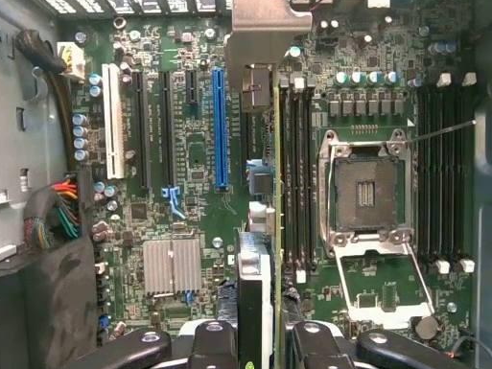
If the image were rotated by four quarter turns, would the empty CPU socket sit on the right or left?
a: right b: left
a
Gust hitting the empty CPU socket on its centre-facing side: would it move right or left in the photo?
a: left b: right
b
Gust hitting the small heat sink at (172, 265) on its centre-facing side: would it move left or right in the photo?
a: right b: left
b
